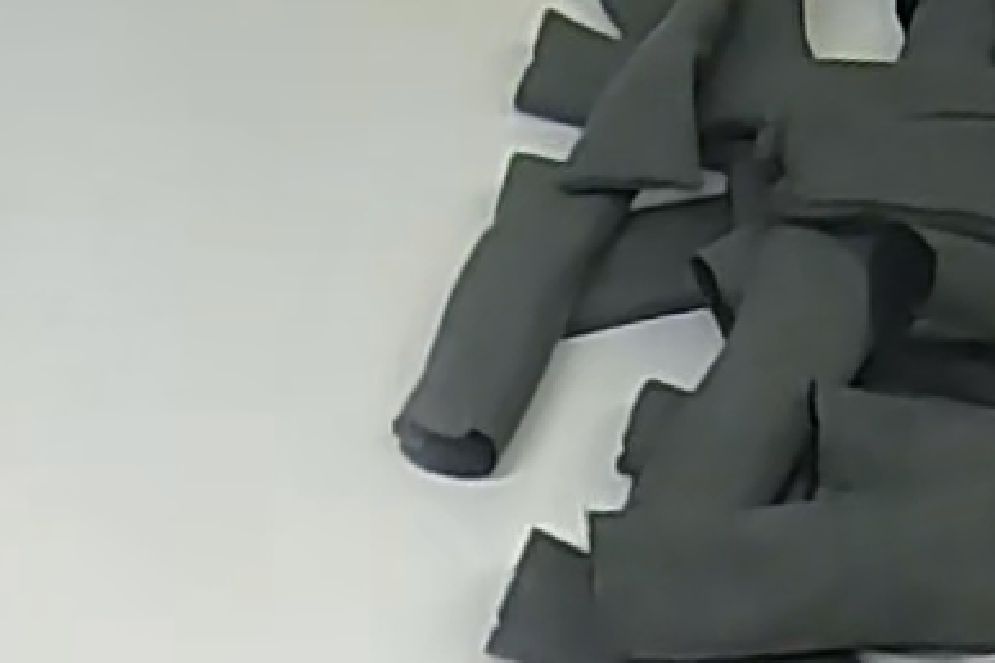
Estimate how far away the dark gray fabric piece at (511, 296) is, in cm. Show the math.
Endpoints: (558, 166), (418, 467)
Actual size ≈ 9.6 cm
Apparent size = √((558 - 418)² + (467 - 166)²) = 332 px
Focal length ≈ 1780 px
Distance = focal length · actual size / apparent size = 1780 · 9.6 / 332 = 51.5 cm
